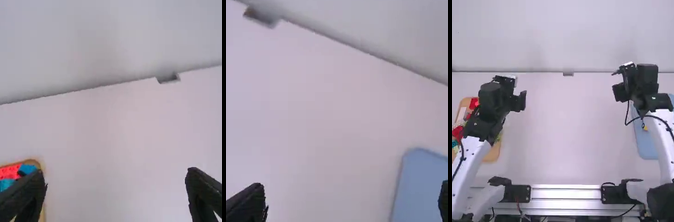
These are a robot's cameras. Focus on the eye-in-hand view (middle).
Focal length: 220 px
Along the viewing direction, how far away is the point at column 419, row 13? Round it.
The point at column 419, row 13 sits about 38 cm away.

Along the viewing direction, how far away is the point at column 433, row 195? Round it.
The point at column 433, row 195 sits about 39 cm away.

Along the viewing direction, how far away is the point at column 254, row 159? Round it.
The point at column 254, row 159 sits about 36 cm away.

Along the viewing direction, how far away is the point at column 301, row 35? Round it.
The point at column 301, row 35 sits about 46 cm away.

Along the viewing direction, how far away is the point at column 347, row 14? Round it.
The point at column 347, row 14 sits about 43 cm away.

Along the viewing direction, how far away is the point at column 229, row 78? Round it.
The point at column 229, row 78 sits about 41 cm away.

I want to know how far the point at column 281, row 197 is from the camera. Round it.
35 cm or so.

